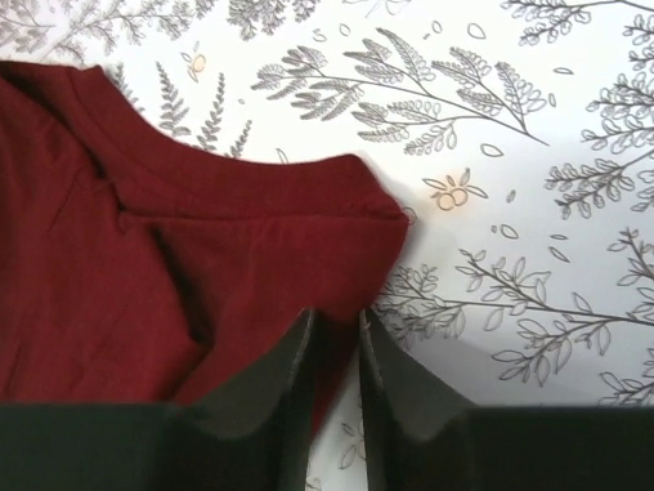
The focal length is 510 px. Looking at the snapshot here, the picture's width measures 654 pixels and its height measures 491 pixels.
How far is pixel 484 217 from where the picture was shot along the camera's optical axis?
0.457 feet

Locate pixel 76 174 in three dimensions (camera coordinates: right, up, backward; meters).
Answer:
(-0.115, 0.033, -0.235)

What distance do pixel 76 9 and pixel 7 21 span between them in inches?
3.09

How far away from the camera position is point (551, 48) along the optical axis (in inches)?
5.33

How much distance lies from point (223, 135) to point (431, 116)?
0.285 ft

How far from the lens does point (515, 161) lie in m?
0.137

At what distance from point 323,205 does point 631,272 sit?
3.54 inches

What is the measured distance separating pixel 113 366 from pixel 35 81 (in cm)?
15.6

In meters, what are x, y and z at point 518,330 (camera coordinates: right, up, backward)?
(0.050, -0.022, -0.131)

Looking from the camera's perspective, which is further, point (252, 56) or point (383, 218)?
point (252, 56)

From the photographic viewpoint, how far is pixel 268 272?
17.1cm

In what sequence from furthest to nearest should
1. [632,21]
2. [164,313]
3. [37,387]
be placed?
[37,387] → [164,313] → [632,21]

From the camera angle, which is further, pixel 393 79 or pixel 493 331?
pixel 393 79

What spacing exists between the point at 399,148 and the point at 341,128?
24mm

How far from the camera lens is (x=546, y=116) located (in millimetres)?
134

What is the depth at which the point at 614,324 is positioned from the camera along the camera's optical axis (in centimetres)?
11.9

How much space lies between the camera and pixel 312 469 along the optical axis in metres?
0.158

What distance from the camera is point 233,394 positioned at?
0.085 meters

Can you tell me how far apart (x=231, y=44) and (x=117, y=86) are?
73 millimetres

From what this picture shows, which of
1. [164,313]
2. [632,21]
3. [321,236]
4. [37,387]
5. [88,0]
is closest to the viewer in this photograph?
[632,21]

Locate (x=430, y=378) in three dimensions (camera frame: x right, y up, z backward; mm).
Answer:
(19, -24, -92)

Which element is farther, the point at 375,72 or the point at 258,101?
the point at 258,101

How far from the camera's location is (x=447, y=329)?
141mm
